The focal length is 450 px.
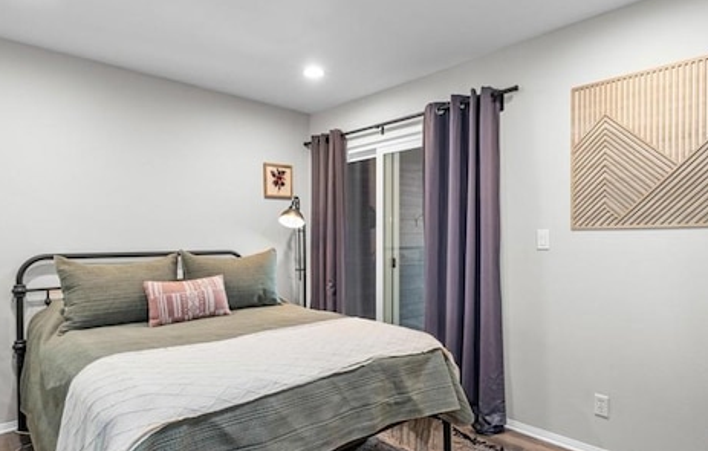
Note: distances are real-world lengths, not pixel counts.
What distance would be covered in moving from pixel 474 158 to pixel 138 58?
243 centimetres

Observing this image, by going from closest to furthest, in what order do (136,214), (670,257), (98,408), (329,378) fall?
(98,408) < (329,378) < (670,257) < (136,214)

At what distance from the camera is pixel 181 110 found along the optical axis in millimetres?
3679

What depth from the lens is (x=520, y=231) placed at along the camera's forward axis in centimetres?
298

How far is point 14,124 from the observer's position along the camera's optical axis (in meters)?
2.88

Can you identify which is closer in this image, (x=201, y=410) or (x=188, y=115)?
(x=201, y=410)

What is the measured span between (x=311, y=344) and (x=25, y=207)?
2215 millimetres

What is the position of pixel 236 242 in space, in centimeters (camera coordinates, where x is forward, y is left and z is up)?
(398, 105, -16)

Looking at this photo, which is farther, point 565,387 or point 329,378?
point 565,387

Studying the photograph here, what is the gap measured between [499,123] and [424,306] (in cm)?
142

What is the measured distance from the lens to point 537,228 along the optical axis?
9.52ft

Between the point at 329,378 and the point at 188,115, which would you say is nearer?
the point at 329,378

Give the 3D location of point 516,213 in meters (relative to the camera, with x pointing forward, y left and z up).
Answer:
(3.01, -1.05, 0.07)

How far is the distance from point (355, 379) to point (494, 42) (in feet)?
7.64

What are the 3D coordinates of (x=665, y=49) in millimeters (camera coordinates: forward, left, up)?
(2460, -1599, 894)

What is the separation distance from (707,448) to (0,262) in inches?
162

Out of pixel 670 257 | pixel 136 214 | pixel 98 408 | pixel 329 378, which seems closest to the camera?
pixel 98 408

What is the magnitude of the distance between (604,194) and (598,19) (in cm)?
100

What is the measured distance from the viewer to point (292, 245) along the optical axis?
4431 mm

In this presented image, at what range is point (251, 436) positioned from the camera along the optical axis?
61.0 inches

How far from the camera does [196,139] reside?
12.3ft

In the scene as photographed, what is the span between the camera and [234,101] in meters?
4.04

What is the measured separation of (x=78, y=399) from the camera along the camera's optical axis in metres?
1.54
